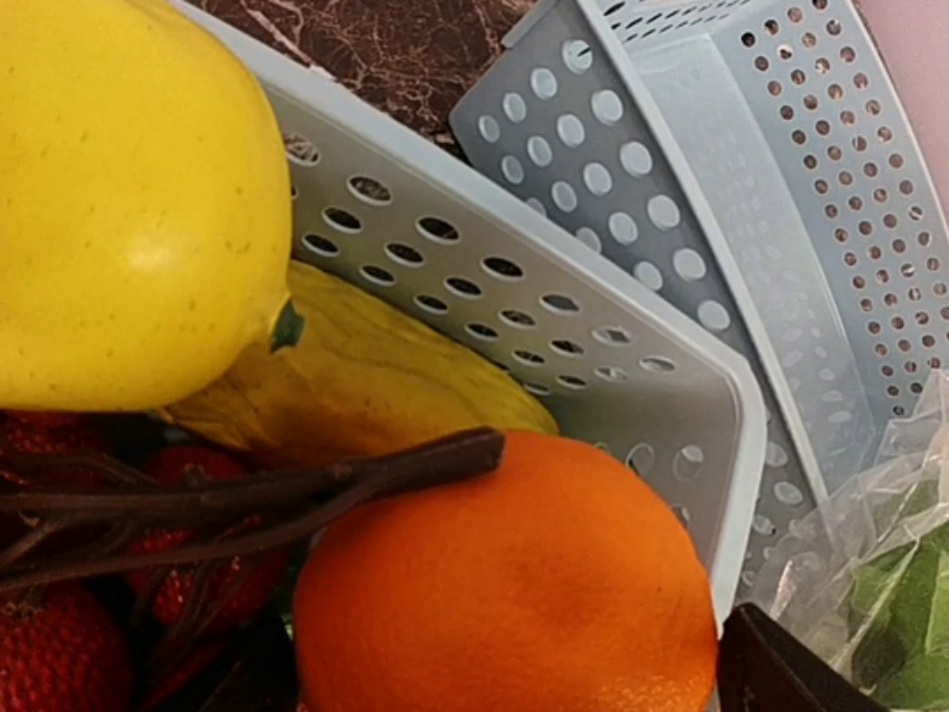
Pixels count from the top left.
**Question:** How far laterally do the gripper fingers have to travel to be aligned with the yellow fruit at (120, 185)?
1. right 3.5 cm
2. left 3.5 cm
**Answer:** 2. left 3.5 cm

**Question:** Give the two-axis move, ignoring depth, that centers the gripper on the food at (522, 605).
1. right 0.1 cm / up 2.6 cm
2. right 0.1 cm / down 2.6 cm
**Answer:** 1. right 0.1 cm / up 2.6 cm

